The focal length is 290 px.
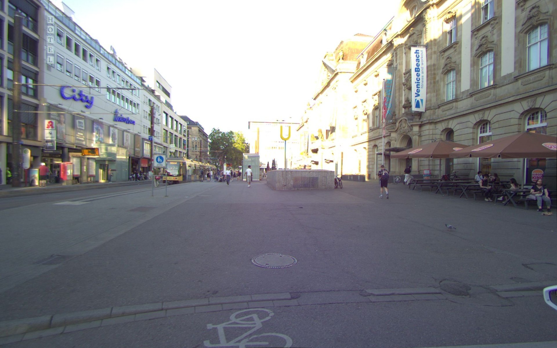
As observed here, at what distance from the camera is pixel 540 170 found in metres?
16.7

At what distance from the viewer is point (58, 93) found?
3392cm

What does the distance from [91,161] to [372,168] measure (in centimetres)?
3464

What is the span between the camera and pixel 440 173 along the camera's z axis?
22.7m

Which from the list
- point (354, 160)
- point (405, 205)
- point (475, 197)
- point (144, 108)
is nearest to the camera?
point (405, 205)

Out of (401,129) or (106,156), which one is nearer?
(401,129)

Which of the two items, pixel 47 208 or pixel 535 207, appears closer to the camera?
pixel 47 208

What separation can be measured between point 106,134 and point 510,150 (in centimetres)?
5020

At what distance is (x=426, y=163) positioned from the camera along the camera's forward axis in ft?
88.7

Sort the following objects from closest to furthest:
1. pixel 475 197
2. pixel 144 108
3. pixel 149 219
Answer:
1. pixel 149 219
2. pixel 475 197
3. pixel 144 108

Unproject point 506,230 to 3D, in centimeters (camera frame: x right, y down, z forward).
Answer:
(588, 137, 743)

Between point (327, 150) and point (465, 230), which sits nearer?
point (465, 230)

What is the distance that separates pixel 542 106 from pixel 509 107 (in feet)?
7.22

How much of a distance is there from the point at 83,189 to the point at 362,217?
858 inches

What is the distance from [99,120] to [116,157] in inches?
475

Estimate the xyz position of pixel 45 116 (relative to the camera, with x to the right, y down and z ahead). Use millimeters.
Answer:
(-26144, -6409, 31830)

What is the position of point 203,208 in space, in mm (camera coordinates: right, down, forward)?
(-2803, 1111, 10355)

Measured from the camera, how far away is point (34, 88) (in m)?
30.2

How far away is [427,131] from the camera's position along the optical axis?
27.0 meters

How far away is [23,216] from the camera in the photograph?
7898mm

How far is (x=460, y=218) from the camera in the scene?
30.7 feet

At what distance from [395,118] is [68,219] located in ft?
101

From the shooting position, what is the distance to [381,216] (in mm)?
9142
